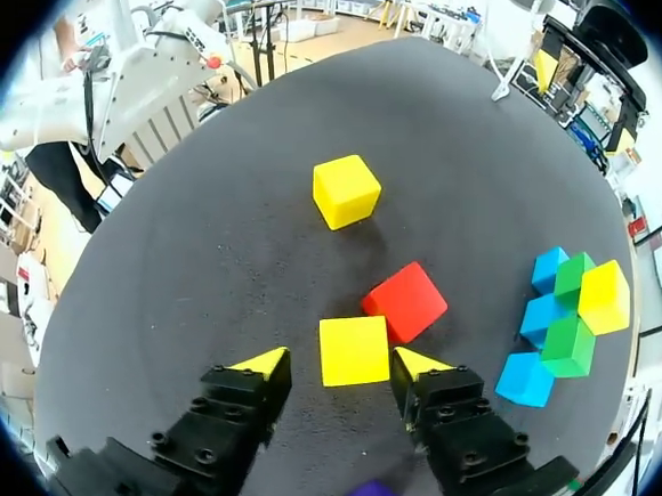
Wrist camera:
The loose yellow cube @ column 355, row 351: how wide?
Answer:
3.0 cm
So how far away from us is the loose yellow cube @ column 355, row 351 in this picture?
Answer:
9.7 cm
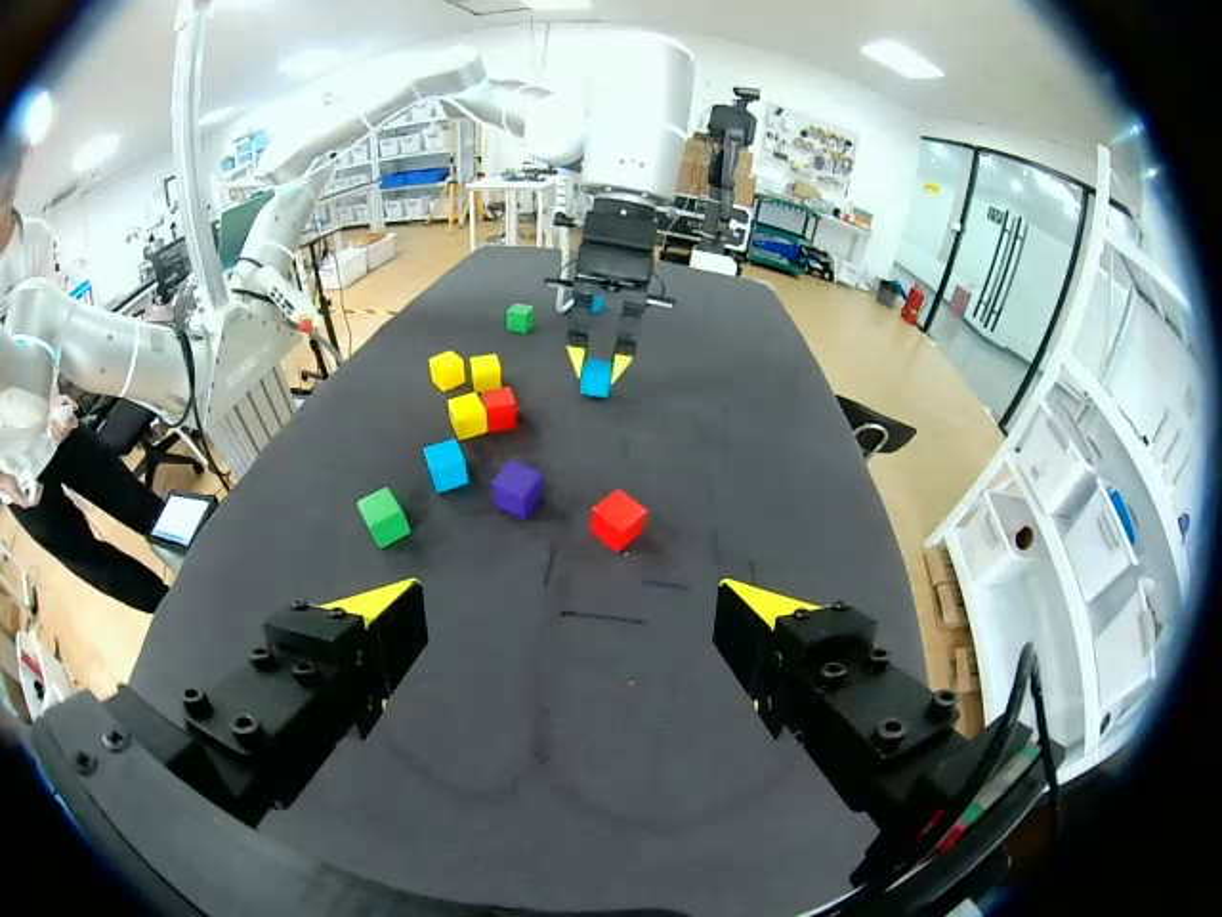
The red cube: how wide?
Answer:
4.2 cm
So how far away from us is the red cube in this picture?
Answer:
29.1 cm
